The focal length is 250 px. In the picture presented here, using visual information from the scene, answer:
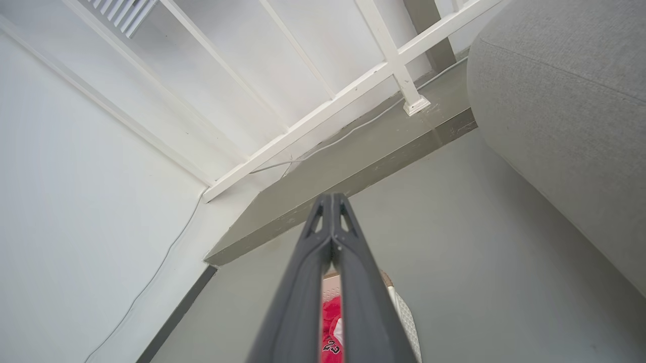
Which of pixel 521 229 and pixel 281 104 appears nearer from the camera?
pixel 521 229

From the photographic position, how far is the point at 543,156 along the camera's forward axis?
0.310 metres

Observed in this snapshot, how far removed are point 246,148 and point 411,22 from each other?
806 millimetres

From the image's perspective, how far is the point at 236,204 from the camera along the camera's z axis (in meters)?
1.092

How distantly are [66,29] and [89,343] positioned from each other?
104.7 centimetres

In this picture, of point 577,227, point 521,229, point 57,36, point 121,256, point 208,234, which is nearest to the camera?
point 577,227

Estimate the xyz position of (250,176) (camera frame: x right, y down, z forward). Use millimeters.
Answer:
(-319, -18, 1105)

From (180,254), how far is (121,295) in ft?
0.756

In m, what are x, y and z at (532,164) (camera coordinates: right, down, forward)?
(0.305, -0.024, 0.349)

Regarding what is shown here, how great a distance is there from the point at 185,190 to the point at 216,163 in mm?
159

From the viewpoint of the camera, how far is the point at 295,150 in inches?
43.20

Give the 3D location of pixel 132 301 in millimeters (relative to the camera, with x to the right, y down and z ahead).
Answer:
(-704, 452, 900)

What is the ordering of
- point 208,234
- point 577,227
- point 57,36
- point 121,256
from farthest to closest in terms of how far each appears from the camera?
point 208,234 > point 121,256 > point 57,36 > point 577,227

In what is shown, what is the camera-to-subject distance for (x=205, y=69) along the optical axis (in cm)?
93.3

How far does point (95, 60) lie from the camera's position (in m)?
0.753

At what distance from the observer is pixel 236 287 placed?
2.966 feet

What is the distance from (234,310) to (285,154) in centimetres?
62.1

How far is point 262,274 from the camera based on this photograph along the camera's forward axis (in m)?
0.860

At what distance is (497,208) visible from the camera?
1.677ft

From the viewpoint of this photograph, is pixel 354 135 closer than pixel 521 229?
No

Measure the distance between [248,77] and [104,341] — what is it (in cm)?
111.5

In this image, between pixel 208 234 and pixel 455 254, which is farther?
pixel 208 234

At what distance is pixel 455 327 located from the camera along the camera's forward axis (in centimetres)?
42.6
